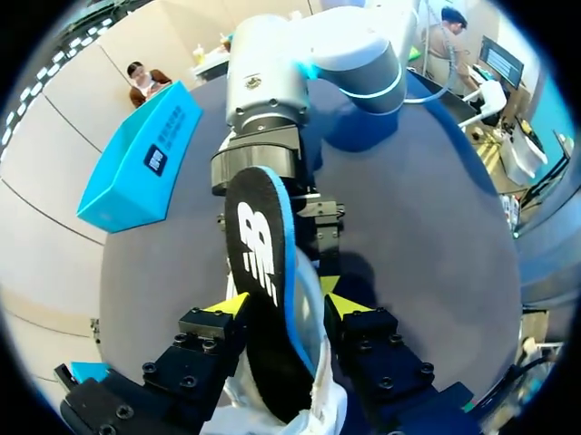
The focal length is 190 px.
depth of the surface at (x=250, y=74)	14.8cm
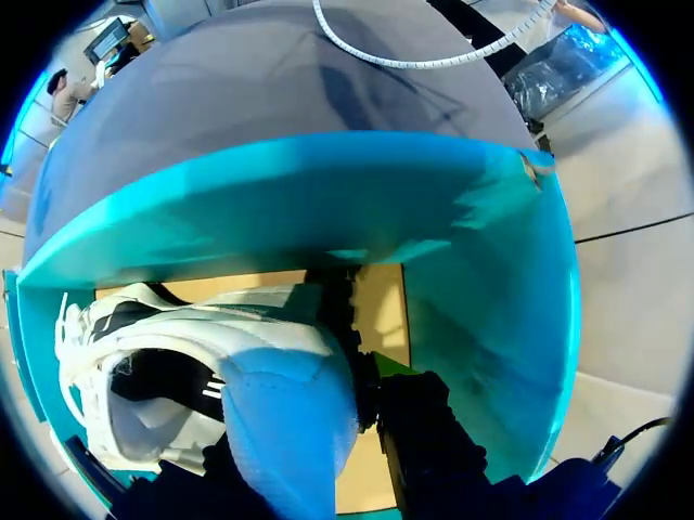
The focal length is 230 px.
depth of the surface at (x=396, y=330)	16.6cm
